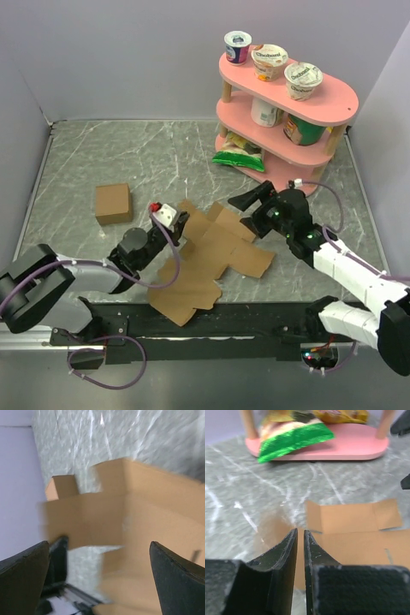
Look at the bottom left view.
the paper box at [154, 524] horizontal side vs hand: right
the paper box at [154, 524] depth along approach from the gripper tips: 4 in
